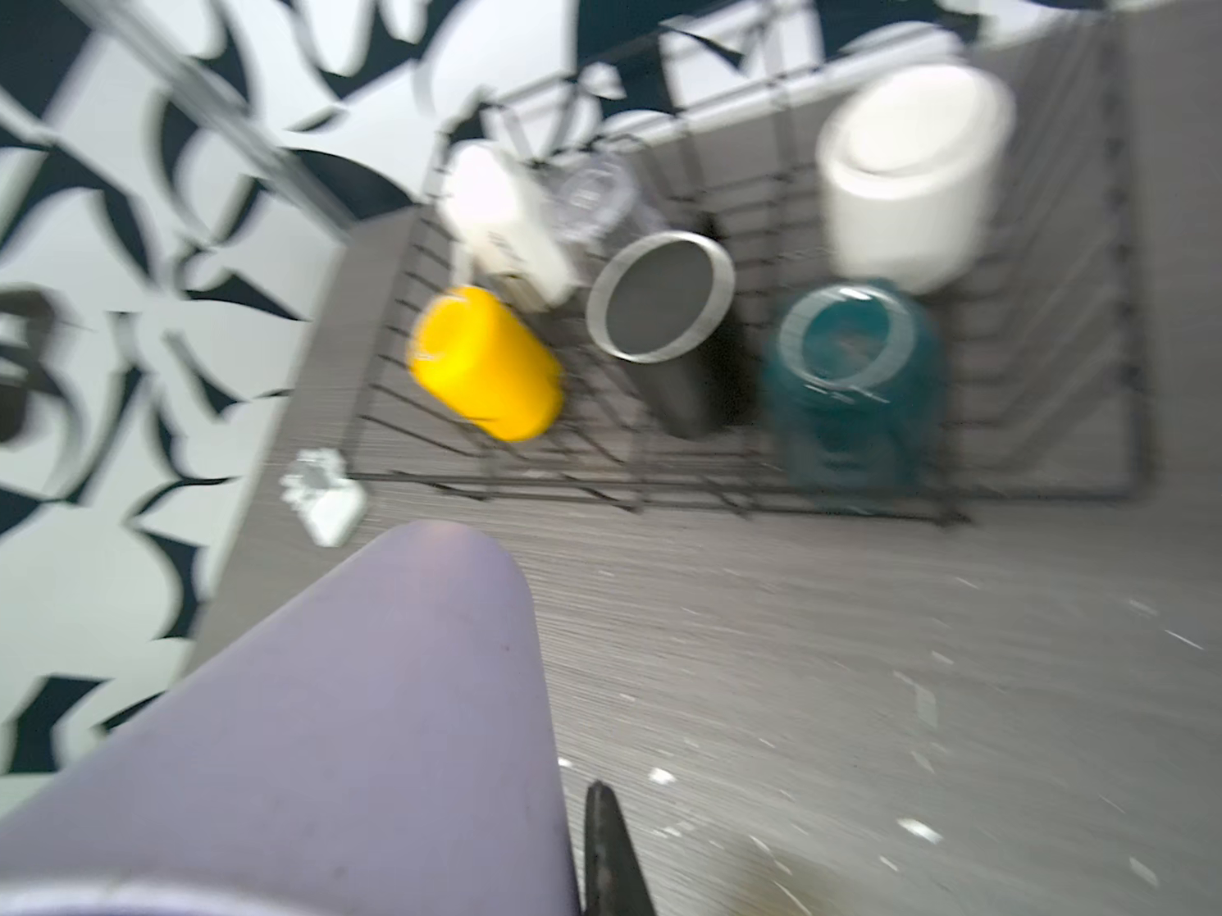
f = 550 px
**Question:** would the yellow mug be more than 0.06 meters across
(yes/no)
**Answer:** Yes.

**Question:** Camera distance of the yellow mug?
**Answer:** ~0.383 meters.

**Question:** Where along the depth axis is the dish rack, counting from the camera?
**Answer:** ~0.326 meters.

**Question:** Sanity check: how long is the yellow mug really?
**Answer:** ~0.122 meters.

